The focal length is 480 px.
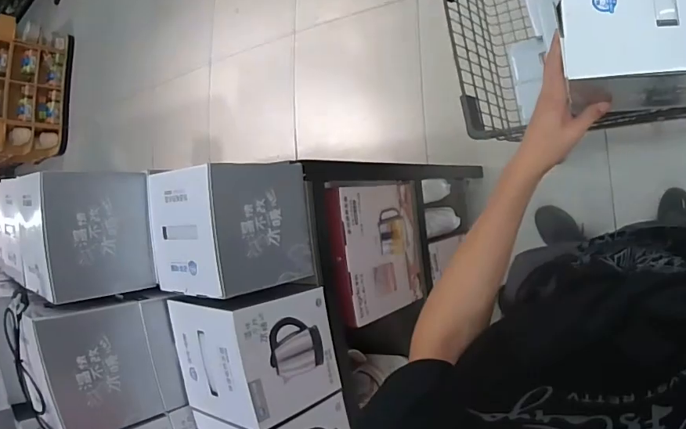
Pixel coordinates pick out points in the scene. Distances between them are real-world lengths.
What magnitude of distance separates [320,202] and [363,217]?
0.151m

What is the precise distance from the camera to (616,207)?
1.285 m

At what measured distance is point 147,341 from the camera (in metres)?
0.768

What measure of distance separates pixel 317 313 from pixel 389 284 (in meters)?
0.265

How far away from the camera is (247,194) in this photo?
0.726 m

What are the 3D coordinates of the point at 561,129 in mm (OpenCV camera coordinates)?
(235, -92, 477)

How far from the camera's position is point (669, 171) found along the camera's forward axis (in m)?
1.208

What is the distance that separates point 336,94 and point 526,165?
153.2 cm

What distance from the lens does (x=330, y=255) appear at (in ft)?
2.881

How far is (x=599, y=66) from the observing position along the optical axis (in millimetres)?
333

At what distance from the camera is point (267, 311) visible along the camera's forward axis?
71.8 centimetres

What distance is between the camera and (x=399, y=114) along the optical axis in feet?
5.742

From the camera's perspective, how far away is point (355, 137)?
1.876 m

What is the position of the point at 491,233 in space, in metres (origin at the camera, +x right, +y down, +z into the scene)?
(0.156, 0.022, 0.493)

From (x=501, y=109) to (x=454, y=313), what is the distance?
59.0 centimetres

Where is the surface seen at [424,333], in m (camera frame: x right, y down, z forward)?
(0.074, 0.117, 0.461)

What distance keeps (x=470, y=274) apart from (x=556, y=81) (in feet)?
0.771
